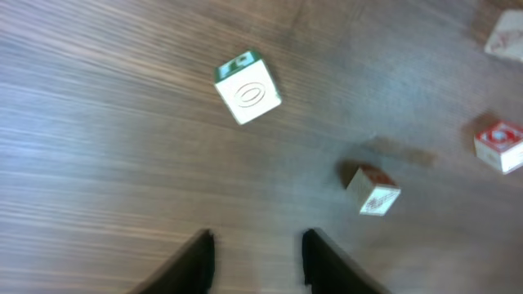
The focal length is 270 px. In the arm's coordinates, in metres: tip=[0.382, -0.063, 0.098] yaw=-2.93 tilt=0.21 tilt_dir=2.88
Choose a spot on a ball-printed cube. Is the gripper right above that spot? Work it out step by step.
Ball-printed cube: at (243, 85)
Where the gripper would land: (231, 112)
Offset right in the picture ≈ 0.005 m
Offset up in the picture ≈ 0.030 m
Picture right, in the arm's axes = (cos(yaw), sin(yaw)) = (cos(-2.93), sin(-2.93)) = (-0.978, -0.210)
Picture up, in the arm's axes = (-sin(yaw), cos(yaw)) = (0.210, -0.978)
Move = offset right × picture right + offset up × picture up = 0.005 × (-0.978, -0.210) + 0.030 × (0.210, -0.978) = (0.001, -0.030) m
Target = tip + move = (0.382, -0.063) + (0.001, -0.030) = (0.383, -0.093) m
Distance to move = √(0.001² + (-0.030)²) = 0.030 m
Lined up (within 0.02 m)? 0.030 ≥ 0.02, so no
